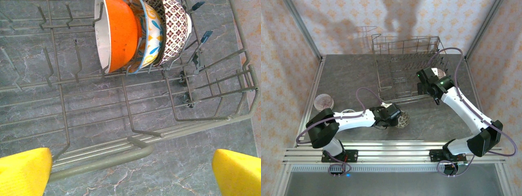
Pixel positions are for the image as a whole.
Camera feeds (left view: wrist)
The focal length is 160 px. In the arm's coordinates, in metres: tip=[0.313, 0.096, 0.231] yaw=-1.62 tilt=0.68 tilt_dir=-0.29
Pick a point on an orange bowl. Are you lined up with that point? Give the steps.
Orange bowl: pixel (120, 34)
Where the gripper would land if lowered vertically: (128, 153)
Gap right in the image ~ 0.001 m
Gap up in the image ~ 0.134 m
Image right, in the arm's axes = (cos(yaw), sin(yaw)) = (cos(-1.62), sin(-1.62)) = (-0.049, -0.999)
Image up, in the arm's axes = (-sin(yaw), cos(yaw)) = (0.999, -0.049)
Move = gap right * image right + gap up * image up = 0.001 * (-0.049, -0.999) + 0.134 * (0.999, -0.049) = (0.134, -0.008) m
New position = tip + move = (0.313, 0.096) + (0.134, -0.008) = (0.447, 0.088) m
Distance to move = sqrt(0.134**2 + (-0.008)**2) = 0.134 m
Lined up (within 0.02 m)? 0.134 >= 0.02, so no
